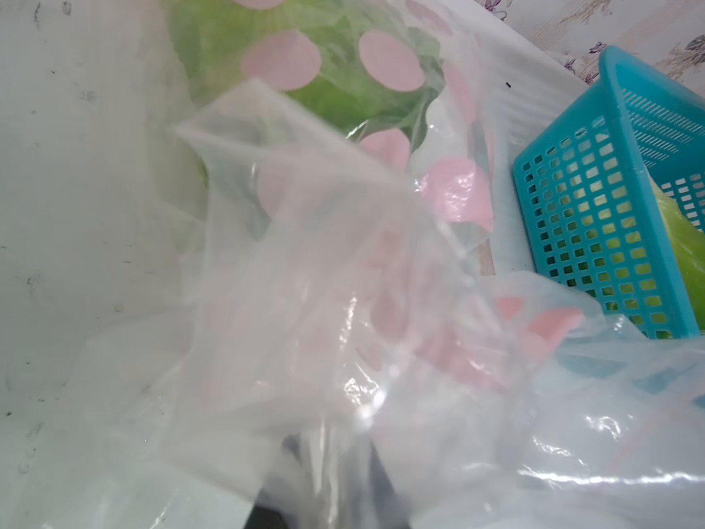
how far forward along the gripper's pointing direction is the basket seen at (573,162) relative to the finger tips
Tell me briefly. Approximately 232 mm.
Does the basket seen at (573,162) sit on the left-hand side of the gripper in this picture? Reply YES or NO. NO
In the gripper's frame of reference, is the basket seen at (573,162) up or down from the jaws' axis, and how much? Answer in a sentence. Go 22 mm up.
